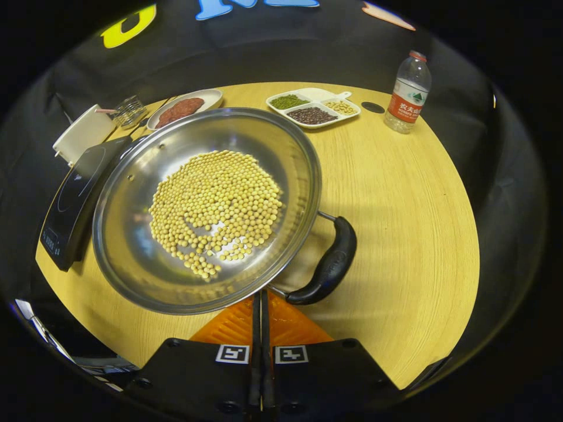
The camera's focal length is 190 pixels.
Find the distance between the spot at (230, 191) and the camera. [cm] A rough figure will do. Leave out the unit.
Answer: 21
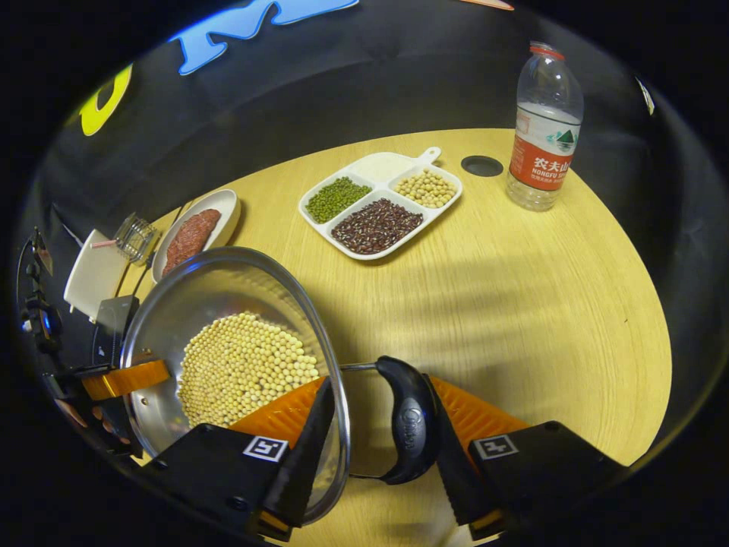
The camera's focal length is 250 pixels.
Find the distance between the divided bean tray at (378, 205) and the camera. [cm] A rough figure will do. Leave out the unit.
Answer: 25
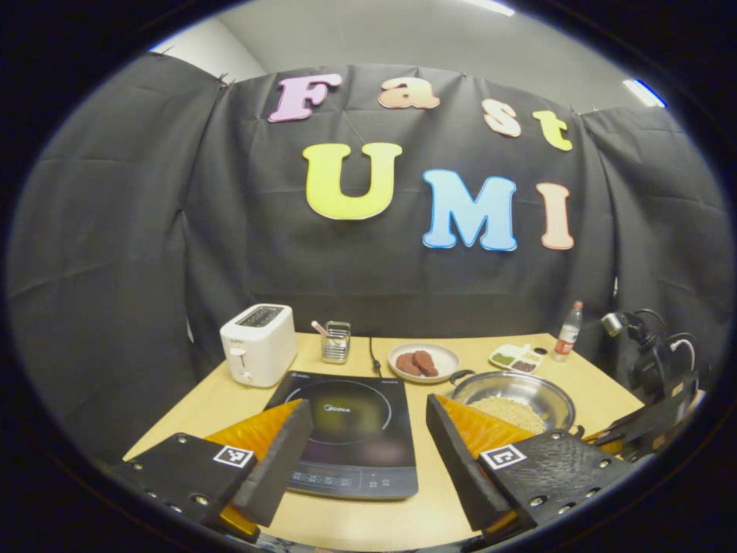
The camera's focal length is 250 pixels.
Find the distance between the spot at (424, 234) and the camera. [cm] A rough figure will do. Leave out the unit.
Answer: 88
